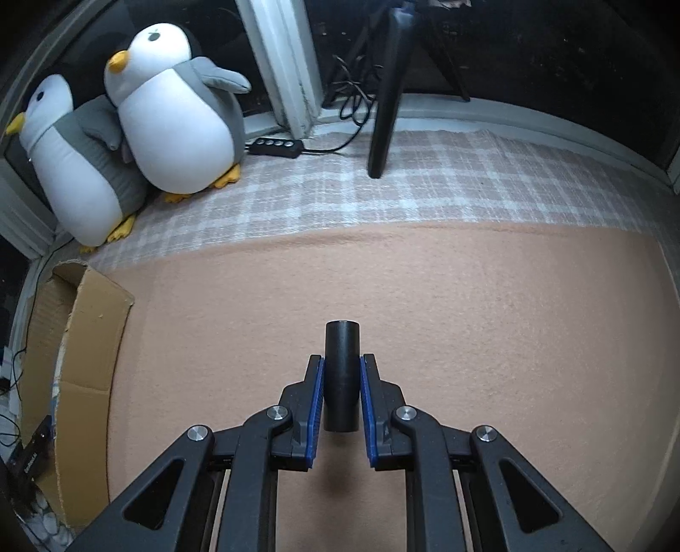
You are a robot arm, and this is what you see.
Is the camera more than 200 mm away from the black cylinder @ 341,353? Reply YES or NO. NO
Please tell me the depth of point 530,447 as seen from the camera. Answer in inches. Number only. 4
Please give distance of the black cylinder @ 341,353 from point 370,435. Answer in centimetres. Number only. 5
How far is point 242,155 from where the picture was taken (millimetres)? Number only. 247
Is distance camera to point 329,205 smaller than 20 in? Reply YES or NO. YES
